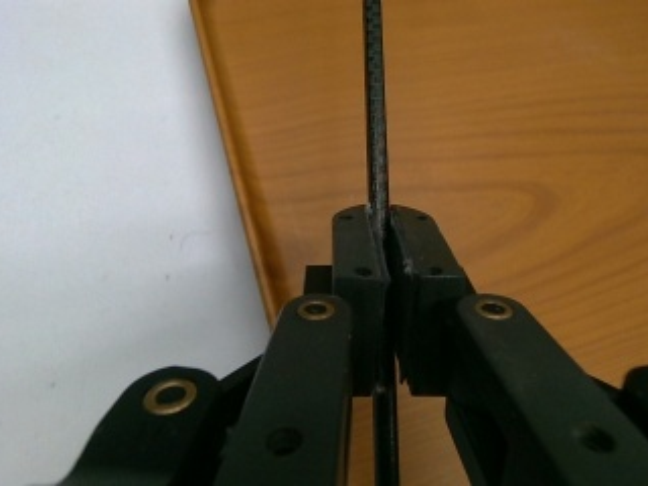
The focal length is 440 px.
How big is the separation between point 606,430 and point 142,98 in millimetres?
169

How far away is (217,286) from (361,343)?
0.072m

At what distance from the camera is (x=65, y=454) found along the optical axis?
0.365ft

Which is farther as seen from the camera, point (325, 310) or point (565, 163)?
point (565, 163)

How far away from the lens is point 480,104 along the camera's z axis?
18.0cm

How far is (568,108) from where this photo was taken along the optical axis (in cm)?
18.9

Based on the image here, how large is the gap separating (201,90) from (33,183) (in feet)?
0.215

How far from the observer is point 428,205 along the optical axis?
0.153 metres

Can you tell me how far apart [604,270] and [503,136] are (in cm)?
6.4

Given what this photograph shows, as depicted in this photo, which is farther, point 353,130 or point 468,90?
point 468,90

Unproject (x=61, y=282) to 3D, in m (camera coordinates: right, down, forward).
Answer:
(-0.075, 0.011, 0.131)

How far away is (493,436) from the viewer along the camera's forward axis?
0.066 metres

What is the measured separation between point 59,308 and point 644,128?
0.795 feet

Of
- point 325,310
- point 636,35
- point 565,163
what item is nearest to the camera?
point 325,310

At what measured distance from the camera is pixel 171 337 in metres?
0.130

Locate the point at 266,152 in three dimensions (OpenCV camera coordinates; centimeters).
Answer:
(-2.0, -3.1, 15.2)

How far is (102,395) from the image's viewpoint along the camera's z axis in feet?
0.394

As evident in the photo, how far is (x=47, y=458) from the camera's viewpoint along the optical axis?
110 millimetres

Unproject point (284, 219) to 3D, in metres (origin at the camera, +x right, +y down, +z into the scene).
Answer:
(-0.012, -0.007, 0.142)

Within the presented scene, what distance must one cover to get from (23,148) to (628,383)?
0.169m

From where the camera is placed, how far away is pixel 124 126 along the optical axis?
0.158 m

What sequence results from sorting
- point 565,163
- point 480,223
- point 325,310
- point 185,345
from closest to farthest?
1. point 325,310
2. point 185,345
3. point 480,223
4. point 565,163

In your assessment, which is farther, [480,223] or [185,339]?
[480,223]
